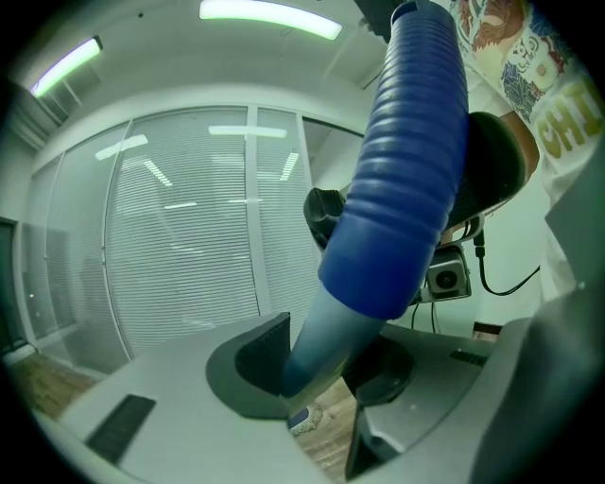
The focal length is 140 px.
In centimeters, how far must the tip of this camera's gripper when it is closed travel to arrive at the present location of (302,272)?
106.5

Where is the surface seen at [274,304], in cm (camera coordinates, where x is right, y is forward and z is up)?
(-24.1, 104.5, -49.4)

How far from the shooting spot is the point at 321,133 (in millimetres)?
1588

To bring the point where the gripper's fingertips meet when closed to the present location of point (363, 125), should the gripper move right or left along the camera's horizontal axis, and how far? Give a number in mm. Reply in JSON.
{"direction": "right", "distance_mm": 817}

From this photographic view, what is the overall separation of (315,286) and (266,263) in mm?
464

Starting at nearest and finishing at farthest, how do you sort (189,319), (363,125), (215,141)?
(189,319), (215,141), (363,125)

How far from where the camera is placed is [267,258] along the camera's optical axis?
41.69 inches

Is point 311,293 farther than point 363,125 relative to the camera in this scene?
No

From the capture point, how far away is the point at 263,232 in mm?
1063

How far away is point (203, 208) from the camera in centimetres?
91.1

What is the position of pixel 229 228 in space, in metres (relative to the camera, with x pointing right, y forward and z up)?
(-0.563, 0.976, 0.100)

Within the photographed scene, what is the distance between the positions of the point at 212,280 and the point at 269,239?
0.524 metres

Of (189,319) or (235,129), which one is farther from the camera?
(235,129)

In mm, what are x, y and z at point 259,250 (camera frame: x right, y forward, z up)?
(-344, 1035, -69)

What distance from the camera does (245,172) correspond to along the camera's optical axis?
40.75 inches

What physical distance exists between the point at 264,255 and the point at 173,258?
2.238 ft

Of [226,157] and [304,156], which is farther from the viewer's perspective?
[304,156]

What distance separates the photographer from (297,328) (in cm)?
109.2

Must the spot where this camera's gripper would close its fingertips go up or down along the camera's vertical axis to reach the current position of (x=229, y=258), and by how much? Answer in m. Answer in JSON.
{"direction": "down", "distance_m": 0.069}

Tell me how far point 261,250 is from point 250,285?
275mm

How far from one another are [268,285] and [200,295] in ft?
1.680

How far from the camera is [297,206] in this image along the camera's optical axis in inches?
46.71

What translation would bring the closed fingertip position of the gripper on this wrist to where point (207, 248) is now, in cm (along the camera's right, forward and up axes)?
(-71.2, 79.6, 0.7)

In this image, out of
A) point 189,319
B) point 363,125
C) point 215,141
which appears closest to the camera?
point 189,319

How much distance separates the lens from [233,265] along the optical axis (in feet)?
3.167

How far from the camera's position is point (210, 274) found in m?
0.896

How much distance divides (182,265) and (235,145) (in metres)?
1.057
